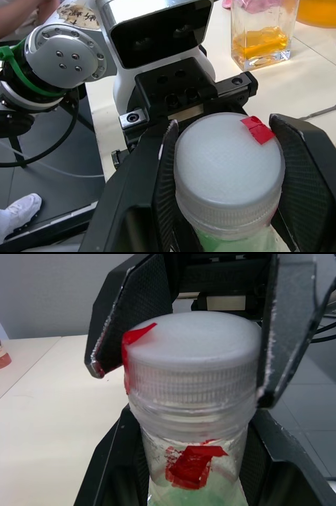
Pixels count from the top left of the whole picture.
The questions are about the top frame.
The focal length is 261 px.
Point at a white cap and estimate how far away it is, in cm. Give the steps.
Position in the image: (229, 160)
Edges: (225, 238), (233, 113)
Apparent size = √((233 − 225)² + (238 − 113)²) = 125 px
True size ≈ 4.3 cm
Depth = focal length × true size ÷ apparent size = 261 × 4.3 ÷ 125 = 9.0 cm
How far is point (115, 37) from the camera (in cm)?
9.3
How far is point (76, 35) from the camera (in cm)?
19.8
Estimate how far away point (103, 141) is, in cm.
34.8
